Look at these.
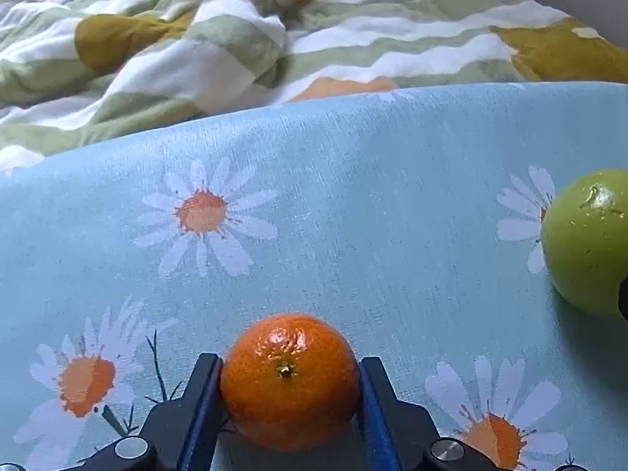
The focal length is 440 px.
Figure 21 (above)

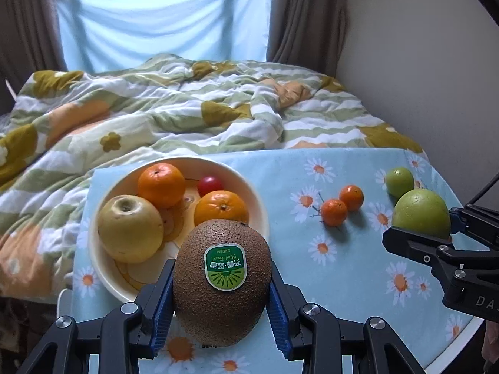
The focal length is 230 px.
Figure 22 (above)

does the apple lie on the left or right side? left
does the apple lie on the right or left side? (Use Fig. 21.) right
